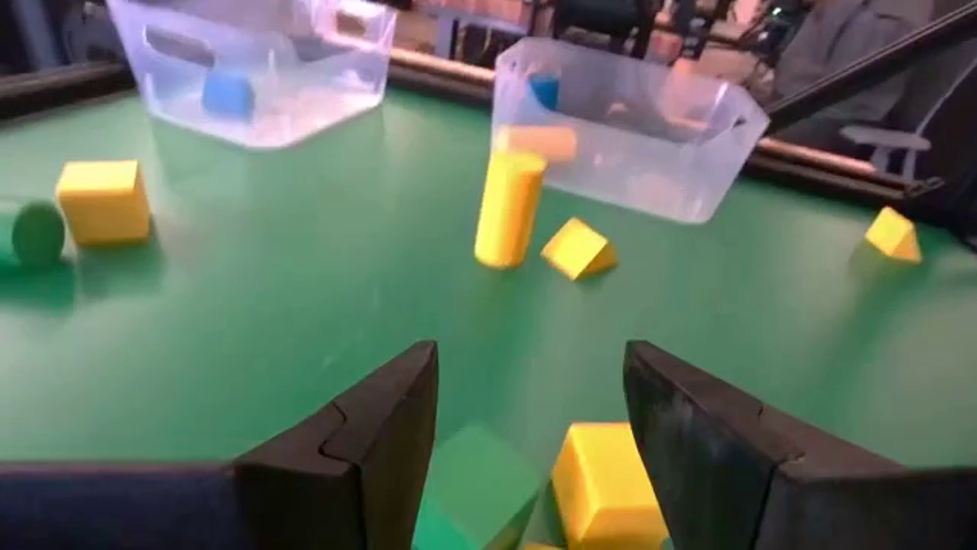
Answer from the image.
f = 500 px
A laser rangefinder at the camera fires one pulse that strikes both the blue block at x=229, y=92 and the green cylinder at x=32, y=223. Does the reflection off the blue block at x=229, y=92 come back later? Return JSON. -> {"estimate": "yes"}
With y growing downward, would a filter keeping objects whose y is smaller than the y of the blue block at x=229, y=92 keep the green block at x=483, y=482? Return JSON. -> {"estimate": "no"}
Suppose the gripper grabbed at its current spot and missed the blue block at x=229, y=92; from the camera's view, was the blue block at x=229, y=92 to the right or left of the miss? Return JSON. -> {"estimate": "left"}
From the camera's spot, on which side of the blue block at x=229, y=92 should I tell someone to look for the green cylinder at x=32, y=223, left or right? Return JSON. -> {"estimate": "left"}
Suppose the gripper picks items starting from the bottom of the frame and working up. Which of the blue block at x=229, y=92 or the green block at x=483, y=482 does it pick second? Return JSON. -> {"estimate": "the blue block"}
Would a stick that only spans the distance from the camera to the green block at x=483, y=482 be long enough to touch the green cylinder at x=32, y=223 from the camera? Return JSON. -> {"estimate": "no"}
